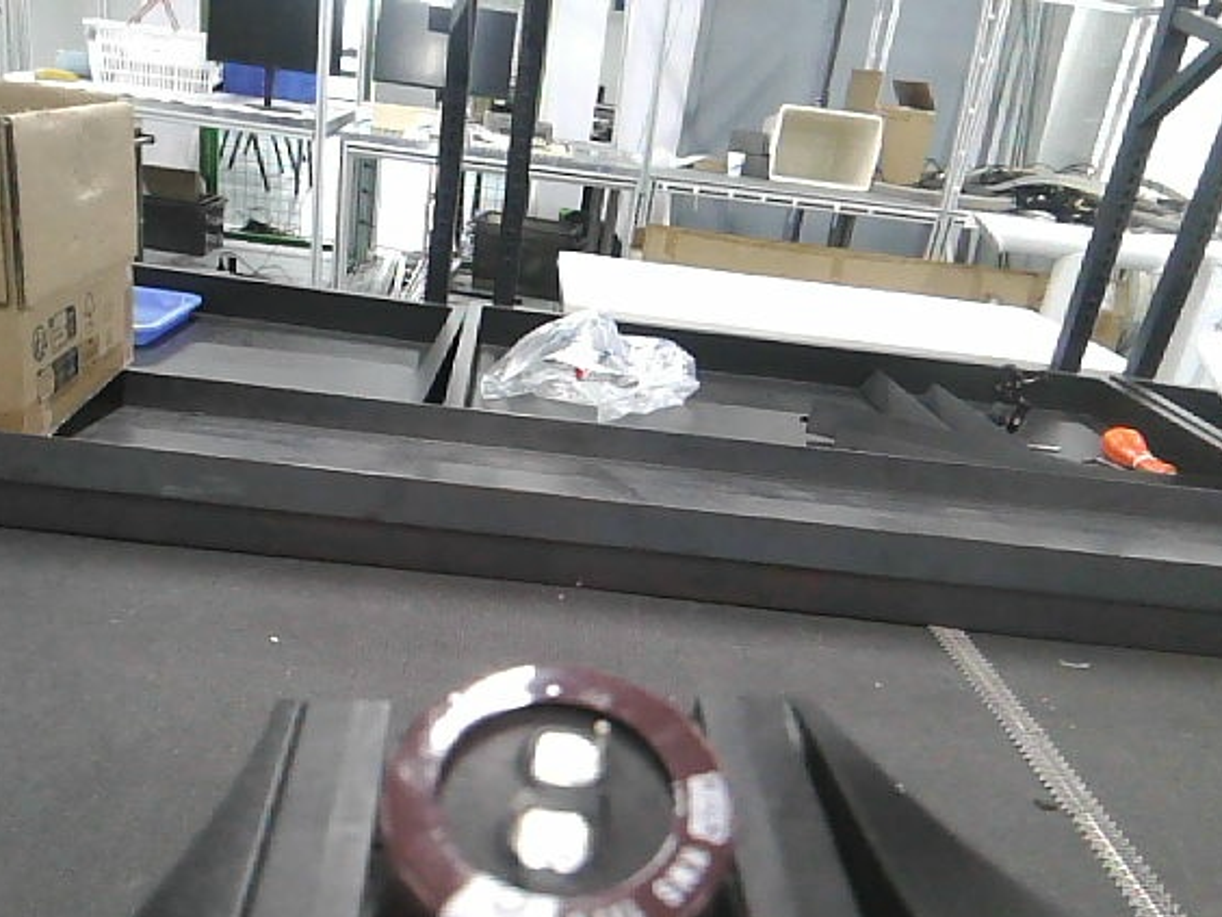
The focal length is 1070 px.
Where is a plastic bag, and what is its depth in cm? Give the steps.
Pixel: (577, 358)
Endpoints: (512, 348), (699, 387)
Apparent size = √((699 − 512)² + (387 − 348)²) = 191 px
Physical size ≈ 28.4 cm
Depth = focal length × physical size / apparent size = 1070 × 28.4 / 191 = 159.1 cm
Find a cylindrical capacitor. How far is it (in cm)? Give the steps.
Pixel: (557, 818)
Endpoints: (386, 853), (731, 853)
Apparent size = 731 − 386 = 345 px
Physical size ≈ 2.8 cm
Depth = focal length × physical size / apparent size = 1070 × 2.8 / 345 = 8.7 cm
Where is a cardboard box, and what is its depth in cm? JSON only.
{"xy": [687, 248], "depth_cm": 333.0}
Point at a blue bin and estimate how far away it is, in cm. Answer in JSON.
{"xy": [159, 308], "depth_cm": 164.6}
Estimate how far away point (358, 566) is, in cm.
81.3
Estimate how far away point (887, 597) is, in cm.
82.0
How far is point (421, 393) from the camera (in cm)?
134.1
